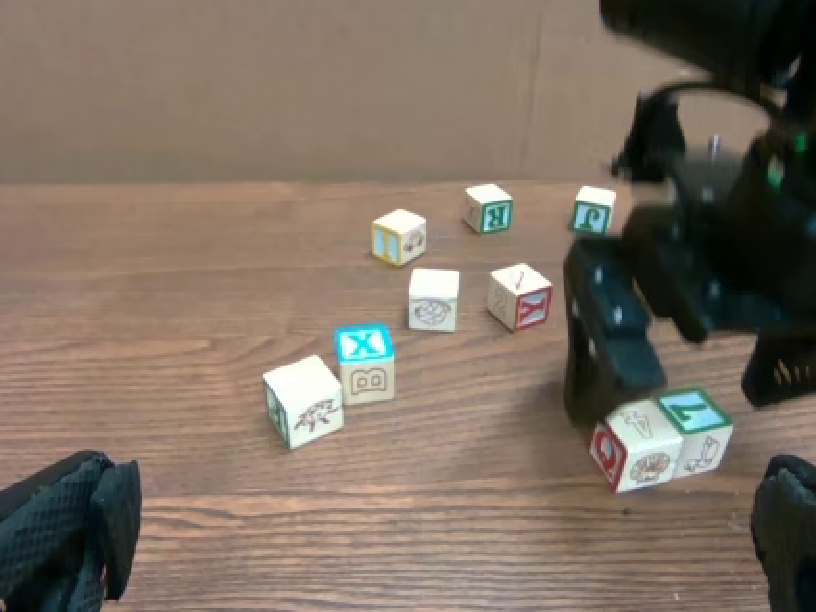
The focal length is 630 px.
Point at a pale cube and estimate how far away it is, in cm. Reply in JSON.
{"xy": [638, 440], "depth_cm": 28.7}
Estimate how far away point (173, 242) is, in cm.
50.0
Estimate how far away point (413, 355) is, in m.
0.386
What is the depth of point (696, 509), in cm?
29.3
